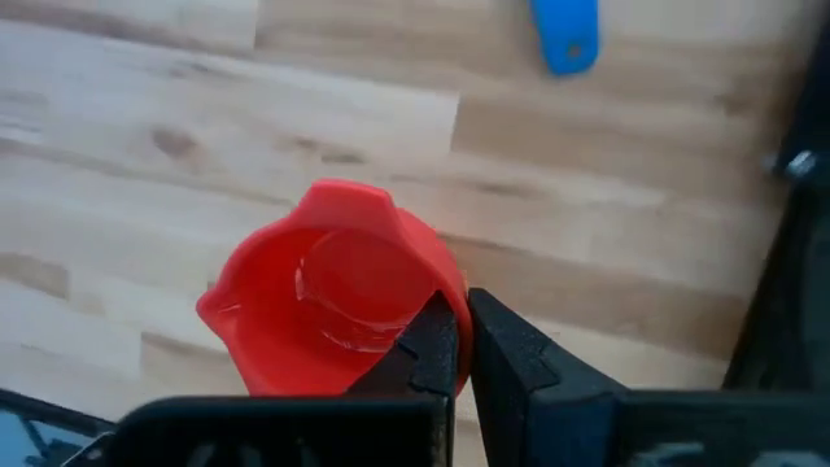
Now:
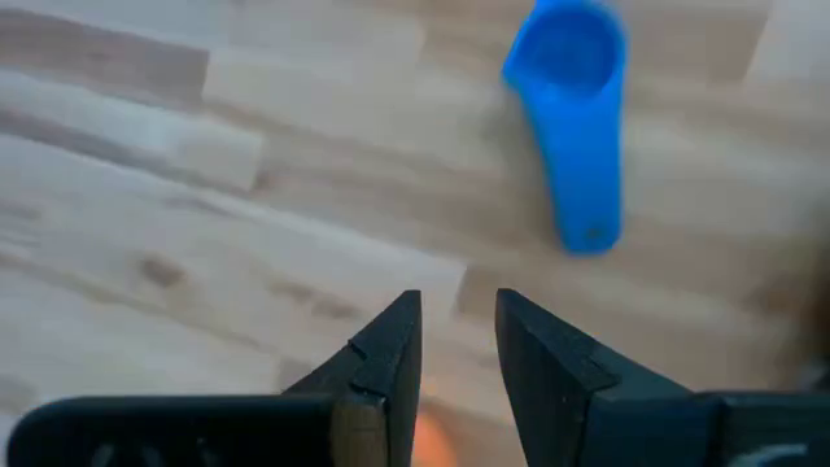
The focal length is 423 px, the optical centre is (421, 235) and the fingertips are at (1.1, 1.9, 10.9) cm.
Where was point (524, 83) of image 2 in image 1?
out of view
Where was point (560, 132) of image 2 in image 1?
out of view
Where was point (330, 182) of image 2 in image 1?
[327, 33]
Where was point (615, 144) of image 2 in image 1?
out of view
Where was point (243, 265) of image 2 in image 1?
[250, 125]
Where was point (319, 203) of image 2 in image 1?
[319, 55]
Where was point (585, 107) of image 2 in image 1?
out of view
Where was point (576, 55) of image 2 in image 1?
out of view
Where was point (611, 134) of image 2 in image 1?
out of view
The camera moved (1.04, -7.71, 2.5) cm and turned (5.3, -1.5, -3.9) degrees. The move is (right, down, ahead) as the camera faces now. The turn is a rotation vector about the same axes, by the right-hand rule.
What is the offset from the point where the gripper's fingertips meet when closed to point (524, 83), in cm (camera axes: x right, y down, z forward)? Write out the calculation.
In image 1: out of view, so can't triangulate
Depth ≈ 21.6 cm
Right of the camera = (x − centre x) × depth / focal length = (524 − 421) × 21.6 / 423 = 5.3 cm
Down from the camera = (y − centre y) × depth / focal length = (83 − 235) × 21.6 / 423 = -7.8 cm
Offset = (right, down, depth) − fingertips = (5.3, -7.8, 21.6) − (1.1, 1.9, 10.9) = (4.2, -9.7, 10.7) cm
Is that point where the fingertips would close? no
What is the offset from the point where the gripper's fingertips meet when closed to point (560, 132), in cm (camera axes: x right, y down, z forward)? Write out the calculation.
In image 1: out of view, so can't triangulate
Depth ≈ 21.5 cm
Right of the camera = (x − centre x) × depth / focal length = (560 − 421) × 21.5 / 423 = 7.1 cm
Down from the camera = (y − centre y) × depth / focal length = (132 − 235) × 21.5 / 423 = -5.2 cm
Offset = (right, down, depth) − fingertips = (7.1, -5.2, 21.5) − (1.1, 1.9, 10.9) = (6.0, -7.1, 10.6) cm
Is that point where the fingertips would close? no
